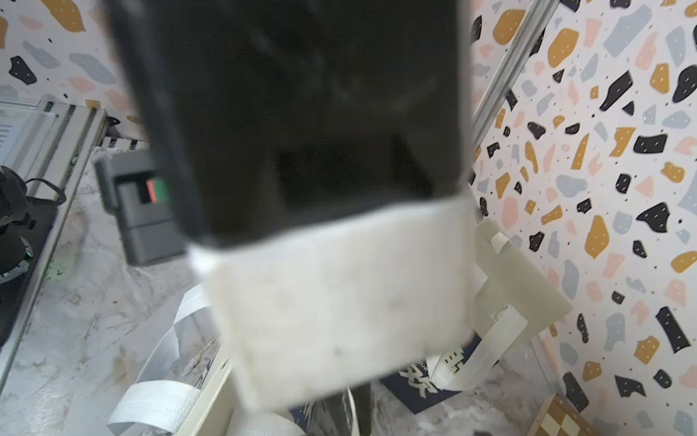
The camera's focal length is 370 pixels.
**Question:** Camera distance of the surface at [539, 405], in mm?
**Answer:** 531 mm

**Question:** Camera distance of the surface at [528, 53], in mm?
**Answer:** 706 mm

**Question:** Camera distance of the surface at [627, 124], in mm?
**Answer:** 504 mm

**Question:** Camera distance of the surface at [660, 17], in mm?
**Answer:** 469 mm

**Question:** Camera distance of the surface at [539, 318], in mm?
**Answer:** 344 mm

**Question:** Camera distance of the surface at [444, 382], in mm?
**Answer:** 395 mm

